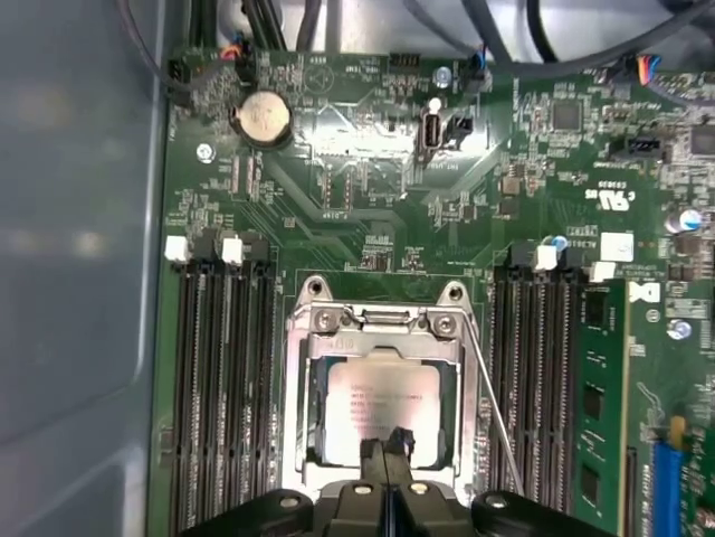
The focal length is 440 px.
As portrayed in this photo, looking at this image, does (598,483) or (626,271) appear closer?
(598,483)

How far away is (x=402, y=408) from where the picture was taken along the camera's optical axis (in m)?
0.171

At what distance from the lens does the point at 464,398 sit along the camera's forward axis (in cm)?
17.6

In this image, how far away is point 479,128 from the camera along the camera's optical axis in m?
0.181

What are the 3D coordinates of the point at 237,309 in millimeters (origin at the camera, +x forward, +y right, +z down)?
(173, -46, 14)

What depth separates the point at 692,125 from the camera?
182 millimetres

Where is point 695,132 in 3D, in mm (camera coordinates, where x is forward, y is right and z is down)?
(182, 141, -59)

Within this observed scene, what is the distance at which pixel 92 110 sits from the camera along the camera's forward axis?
0.431 ft

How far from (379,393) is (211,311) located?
7.3 cm

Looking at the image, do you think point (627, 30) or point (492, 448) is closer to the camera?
point (492, 448)

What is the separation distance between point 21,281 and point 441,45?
7.14 inches

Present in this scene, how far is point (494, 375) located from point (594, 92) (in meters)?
0.124

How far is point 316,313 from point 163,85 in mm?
108

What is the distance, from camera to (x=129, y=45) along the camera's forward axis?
0.494ft

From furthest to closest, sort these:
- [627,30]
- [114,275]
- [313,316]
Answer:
[627,30], [313,316], [114,275]

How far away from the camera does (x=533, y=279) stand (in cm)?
17.2

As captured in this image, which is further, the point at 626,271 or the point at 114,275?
the point at 626,271

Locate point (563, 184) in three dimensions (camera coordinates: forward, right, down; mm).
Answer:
(181, 85, -37)

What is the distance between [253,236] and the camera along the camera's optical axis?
0.176 m

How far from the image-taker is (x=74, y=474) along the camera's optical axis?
13.2cm

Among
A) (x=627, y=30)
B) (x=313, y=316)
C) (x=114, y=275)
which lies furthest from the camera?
(x=627, y=30)

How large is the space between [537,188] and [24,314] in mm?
178

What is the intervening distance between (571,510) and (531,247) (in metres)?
0.105
